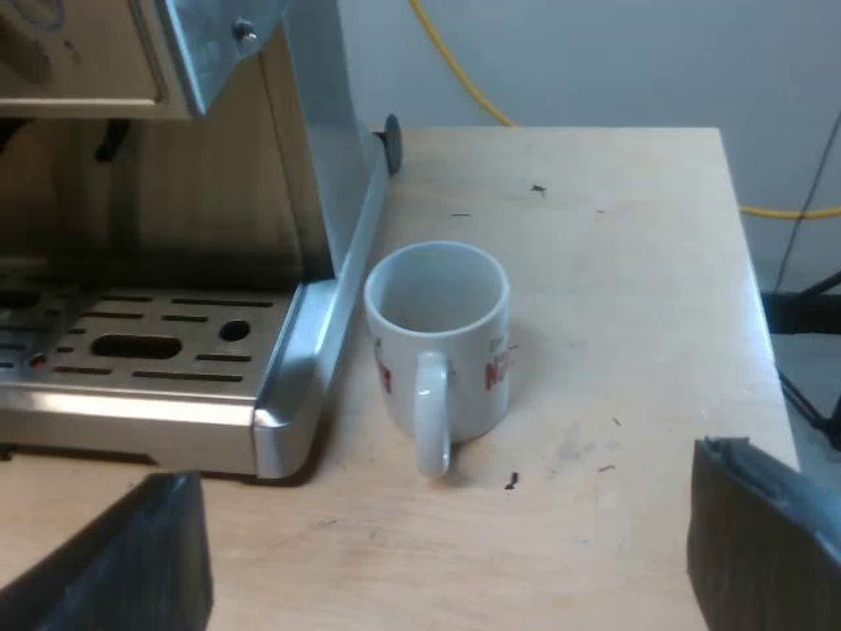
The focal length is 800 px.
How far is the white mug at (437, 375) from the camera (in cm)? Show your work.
Actual size ≈ 13.9 cm
Opposite edges: (435, 241), (440, 476)
Size in the image = sqrt((440 - 435)^2 + (476 - 241)^2) = 235 px
Depth = focal length * actual size / size in the image = 800 * 13.9 / 235 = 47.3 cm
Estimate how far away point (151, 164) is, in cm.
48.3
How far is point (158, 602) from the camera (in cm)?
9.6
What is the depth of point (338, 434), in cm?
50.2
